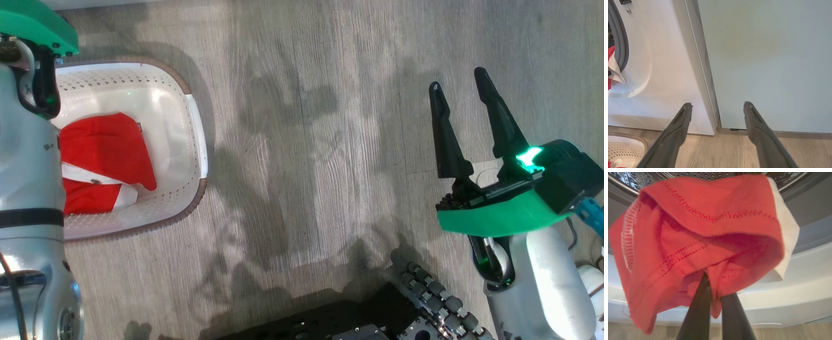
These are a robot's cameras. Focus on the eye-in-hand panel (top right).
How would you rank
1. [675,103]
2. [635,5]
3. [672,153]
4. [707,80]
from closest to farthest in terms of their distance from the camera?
1. [672,153]
2. [635,5]
3. [707,80]
4. [675,103]

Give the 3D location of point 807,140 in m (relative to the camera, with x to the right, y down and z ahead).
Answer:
(0.326, 0.210, 0.472)

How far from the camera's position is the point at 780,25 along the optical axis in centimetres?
21.1

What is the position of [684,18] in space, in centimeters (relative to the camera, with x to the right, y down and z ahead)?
(-6.3, -11.5, 22.3)

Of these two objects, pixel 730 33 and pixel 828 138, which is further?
pixel 828 138

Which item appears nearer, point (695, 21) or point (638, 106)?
point (695, 21)

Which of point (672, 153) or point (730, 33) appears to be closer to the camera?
point (672, 153)

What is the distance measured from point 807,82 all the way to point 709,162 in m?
0.398

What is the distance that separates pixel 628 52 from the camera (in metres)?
0.304

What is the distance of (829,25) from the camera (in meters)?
0.202

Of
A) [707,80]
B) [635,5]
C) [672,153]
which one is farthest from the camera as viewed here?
[707,80]

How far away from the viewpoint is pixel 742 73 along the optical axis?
282 millimetres

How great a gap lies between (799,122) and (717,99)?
0.839ft

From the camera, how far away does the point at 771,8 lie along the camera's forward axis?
19.6 centimetres

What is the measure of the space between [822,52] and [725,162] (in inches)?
16.86

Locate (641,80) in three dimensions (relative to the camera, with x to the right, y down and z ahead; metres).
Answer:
(-0.220, -0.010, 0.350)

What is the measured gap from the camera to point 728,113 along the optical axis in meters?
0.387

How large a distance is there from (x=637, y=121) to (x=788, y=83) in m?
0.567

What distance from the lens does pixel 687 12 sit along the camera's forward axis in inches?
8.64

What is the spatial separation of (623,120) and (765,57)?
606mm

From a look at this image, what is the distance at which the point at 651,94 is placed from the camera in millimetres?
369

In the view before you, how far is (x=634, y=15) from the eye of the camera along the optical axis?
0.772 ft

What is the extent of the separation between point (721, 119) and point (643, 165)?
36.9cm
